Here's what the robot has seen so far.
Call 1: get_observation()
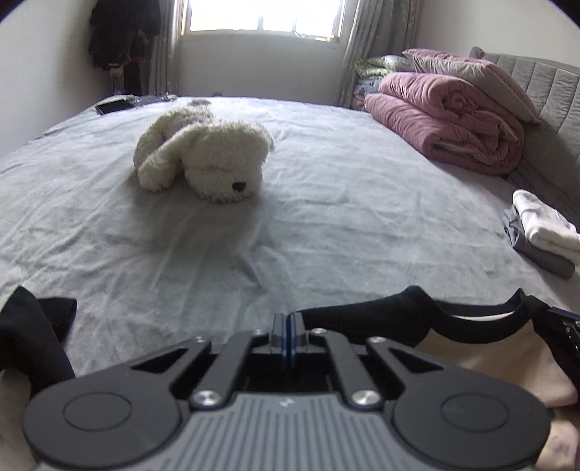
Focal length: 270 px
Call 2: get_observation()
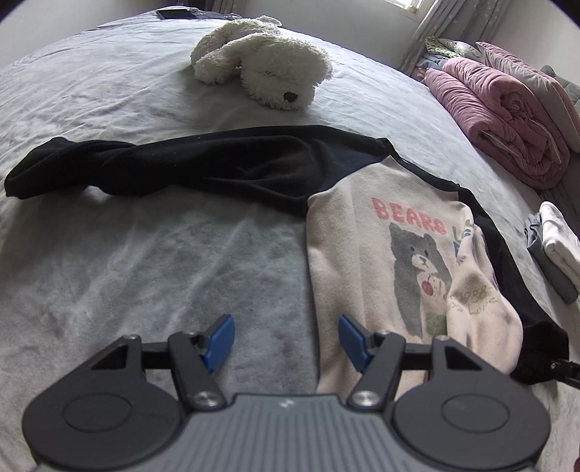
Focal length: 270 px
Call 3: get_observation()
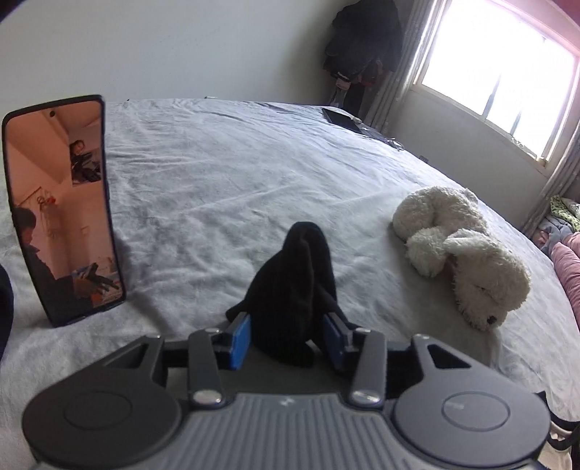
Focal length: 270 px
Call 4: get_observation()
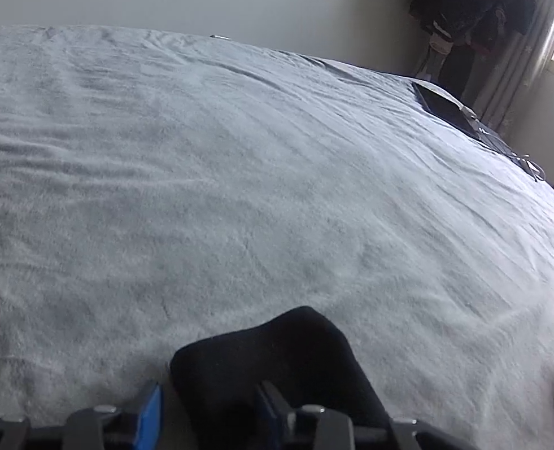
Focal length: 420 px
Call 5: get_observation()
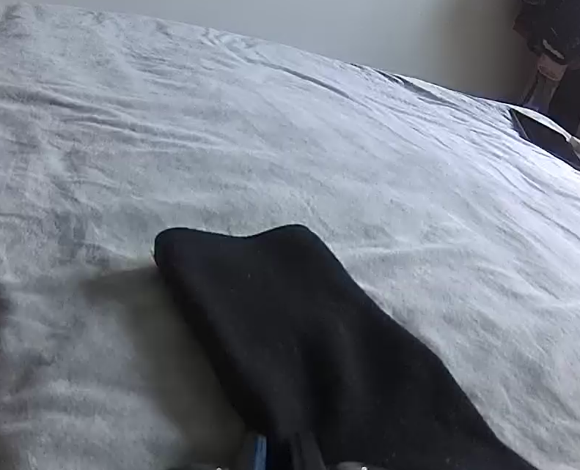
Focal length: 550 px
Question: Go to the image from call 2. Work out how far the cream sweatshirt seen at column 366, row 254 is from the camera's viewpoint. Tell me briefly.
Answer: It's roughly 227 millimeters from the lens.

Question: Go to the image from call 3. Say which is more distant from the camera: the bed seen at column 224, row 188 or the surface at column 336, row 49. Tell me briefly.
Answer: Looks like the surface at column 336, row 49.

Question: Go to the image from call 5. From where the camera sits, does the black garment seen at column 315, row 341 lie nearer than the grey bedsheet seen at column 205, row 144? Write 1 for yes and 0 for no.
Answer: 1

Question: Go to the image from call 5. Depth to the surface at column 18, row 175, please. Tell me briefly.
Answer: The surface at column 18, row 175 sits about 261 millimeters away.

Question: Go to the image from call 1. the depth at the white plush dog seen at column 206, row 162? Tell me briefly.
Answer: Roughly 342 millimeters from the viewpoint.

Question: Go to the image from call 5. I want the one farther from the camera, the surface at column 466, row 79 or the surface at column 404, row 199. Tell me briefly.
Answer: The surface at column 466, row 79 lies farther out.

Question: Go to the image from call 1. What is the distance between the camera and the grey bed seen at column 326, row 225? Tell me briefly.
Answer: 354 millimeters.

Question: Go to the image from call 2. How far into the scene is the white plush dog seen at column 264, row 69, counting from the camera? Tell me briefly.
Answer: Depth: 313 millimeters.

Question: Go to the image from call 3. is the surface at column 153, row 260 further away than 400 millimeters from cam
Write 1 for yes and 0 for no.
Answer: 0

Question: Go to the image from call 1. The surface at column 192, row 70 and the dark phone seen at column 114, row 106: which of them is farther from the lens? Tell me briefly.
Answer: The surface at column 192, row 70 is deeper.

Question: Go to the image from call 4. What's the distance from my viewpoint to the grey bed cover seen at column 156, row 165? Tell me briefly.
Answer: It's 295 millimeters away.

